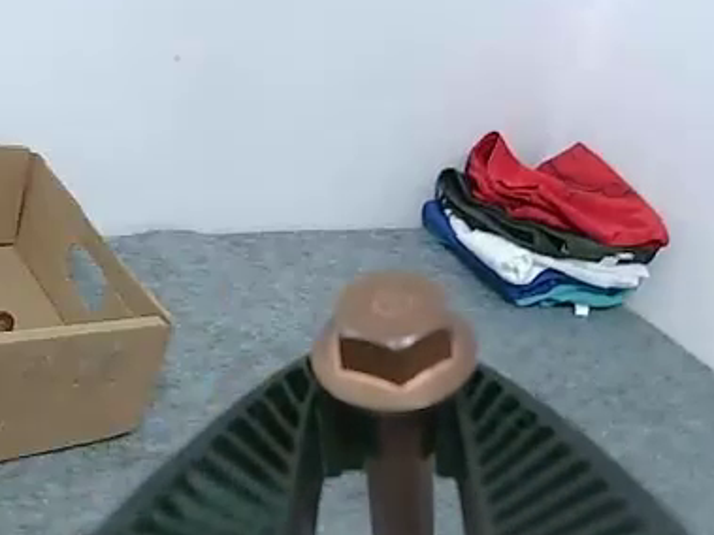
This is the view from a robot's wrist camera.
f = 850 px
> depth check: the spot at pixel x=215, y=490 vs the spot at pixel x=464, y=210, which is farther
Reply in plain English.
The spot at pixel x=464, y=210, it's more distant.
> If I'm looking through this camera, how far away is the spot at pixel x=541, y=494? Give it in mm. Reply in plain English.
It's roughly 91 mm from the lens.
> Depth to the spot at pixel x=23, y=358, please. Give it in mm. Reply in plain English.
Depth: 363 mm.
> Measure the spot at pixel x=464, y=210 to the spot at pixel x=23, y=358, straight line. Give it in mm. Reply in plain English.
roughly 466 mm
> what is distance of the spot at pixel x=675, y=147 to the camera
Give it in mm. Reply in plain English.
It's roughly 755 mm from the lens.
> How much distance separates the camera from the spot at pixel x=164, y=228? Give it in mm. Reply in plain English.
Around 647 mm.
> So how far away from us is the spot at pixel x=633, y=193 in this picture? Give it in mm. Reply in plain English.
The camera is 793 mm from the spot at pixel x=633, y=193.
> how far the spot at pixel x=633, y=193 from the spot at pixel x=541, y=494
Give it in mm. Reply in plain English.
Estimated: 750 mm.
